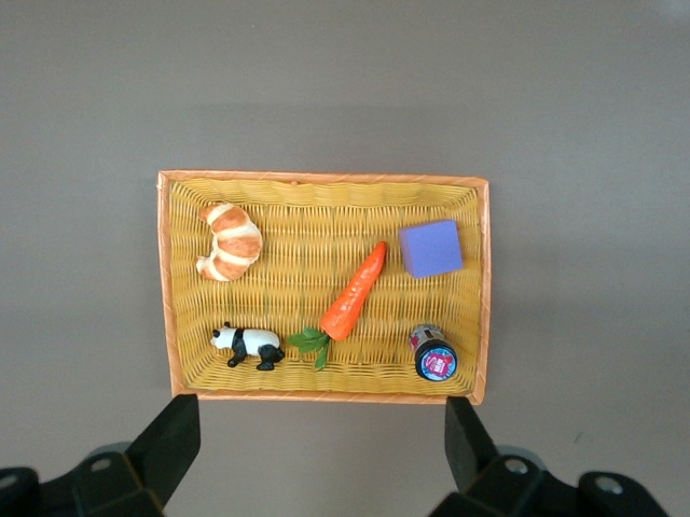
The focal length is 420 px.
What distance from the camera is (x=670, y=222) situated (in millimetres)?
568

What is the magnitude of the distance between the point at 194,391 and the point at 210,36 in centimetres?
45.3

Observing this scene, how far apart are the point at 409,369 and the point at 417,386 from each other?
30 mm

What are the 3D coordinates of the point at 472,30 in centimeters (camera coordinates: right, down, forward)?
(16.1, -30.1, 53.5)

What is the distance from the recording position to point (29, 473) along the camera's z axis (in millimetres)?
101

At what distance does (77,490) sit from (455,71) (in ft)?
1.887

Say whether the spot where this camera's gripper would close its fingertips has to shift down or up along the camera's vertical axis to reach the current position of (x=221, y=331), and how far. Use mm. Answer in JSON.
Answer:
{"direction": "down", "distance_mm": 28}

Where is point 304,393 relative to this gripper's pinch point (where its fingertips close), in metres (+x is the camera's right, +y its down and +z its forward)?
(-0.045, 0.102, 0.359)

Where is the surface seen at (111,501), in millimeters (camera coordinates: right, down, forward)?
(-49, 49, 85)

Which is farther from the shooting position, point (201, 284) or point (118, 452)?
point (201, 284)

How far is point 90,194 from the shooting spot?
21.79 inches

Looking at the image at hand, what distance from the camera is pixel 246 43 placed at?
0.534 meters

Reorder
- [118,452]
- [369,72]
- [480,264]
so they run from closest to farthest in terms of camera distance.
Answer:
[118,452] < [480,264] < [369,72]

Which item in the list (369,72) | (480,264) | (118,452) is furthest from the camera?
(369,72)

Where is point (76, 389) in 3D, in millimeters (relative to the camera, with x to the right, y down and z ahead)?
(-385, 178, 585)

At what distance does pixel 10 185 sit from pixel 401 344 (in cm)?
56.6

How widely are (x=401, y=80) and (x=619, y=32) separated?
0.948 feet

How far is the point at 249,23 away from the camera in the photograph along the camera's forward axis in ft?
1.742

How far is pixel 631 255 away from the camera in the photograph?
57.3 cm

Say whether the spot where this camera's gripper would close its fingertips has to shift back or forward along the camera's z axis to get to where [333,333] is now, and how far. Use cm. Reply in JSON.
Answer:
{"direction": "forward", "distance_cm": 37.5}

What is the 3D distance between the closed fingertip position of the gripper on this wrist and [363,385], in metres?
0.390

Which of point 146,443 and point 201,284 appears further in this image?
point 201,284

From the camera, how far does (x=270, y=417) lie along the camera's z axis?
1.949ft

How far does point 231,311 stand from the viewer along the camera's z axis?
57.0 cm

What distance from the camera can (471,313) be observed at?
526 millimetres

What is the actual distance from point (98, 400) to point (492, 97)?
0.683m

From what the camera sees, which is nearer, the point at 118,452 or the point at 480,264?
the point at 118,452
